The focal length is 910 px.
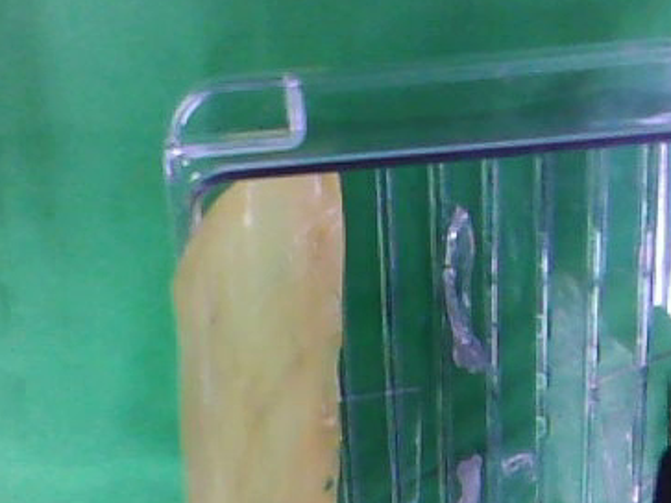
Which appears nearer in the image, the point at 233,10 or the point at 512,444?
the point at 233,10

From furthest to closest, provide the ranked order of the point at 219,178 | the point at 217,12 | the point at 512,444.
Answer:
the point at 512,444 > the point at 217,12 > the point at 219,178

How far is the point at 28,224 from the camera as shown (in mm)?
188

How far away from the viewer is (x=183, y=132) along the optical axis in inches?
7.27

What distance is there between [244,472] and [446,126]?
8.1 cm

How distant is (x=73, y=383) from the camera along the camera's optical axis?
0.655ft

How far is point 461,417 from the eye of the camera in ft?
0.687

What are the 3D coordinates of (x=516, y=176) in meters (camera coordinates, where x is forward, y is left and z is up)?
(0.194, -0.038, 0.016)

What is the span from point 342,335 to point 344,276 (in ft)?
0.045

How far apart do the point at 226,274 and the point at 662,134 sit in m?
0.100

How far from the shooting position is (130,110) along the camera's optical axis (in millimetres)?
184

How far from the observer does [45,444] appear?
0.666 feet

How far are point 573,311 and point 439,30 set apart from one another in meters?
0.069

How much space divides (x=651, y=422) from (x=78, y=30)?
15.2cm

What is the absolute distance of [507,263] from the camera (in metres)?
0.200

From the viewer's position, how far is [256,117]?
0.609 ft

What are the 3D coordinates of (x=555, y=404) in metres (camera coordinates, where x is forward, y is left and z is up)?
(0.211, -0.050, -0.035)

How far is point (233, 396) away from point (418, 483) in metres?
0.077

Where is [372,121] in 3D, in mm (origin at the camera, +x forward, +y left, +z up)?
(187, -7, 26)

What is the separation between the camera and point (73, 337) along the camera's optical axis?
0.196 meters

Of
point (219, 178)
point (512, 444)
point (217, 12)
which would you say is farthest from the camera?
point (512, 444)

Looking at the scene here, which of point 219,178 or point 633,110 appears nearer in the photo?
point 219,178

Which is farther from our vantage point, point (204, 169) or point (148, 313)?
point (148, 313)
